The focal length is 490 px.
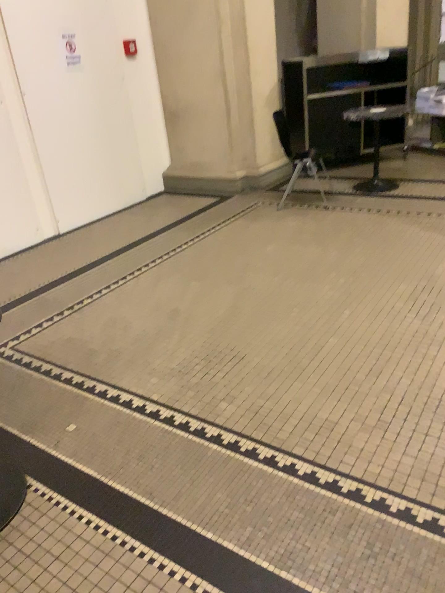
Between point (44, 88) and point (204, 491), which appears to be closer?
point (204, 491)

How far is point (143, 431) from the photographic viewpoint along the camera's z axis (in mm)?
2029

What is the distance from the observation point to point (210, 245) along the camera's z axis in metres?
3.94

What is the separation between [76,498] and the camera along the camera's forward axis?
174 cm

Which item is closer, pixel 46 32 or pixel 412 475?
pixel 412 475

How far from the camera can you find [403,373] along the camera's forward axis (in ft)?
7.12

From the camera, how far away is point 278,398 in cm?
212

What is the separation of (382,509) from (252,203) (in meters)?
3.71

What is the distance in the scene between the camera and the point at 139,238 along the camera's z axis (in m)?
4.30

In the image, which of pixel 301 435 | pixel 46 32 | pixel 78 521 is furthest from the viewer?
pixel 46 32

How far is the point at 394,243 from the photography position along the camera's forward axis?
141 inches

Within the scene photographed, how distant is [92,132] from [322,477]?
13.3ft

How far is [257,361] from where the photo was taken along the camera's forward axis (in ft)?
7.84

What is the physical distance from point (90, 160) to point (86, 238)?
865 mm

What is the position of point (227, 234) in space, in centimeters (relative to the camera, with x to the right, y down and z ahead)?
(5, -48, 417)

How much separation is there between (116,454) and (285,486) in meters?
0.67

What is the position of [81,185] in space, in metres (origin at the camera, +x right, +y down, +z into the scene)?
(-1.35, -1.01, 4.73)

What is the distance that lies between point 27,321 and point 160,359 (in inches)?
41.7

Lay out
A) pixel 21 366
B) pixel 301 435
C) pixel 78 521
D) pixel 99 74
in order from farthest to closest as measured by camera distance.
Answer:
pixel 99 74, pixel 21 366, pixel 301 435, pixel 78 521

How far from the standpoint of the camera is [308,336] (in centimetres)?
256

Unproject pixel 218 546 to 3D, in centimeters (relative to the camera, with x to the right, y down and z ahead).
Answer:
(-1, 77, 148)

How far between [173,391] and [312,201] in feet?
9.95
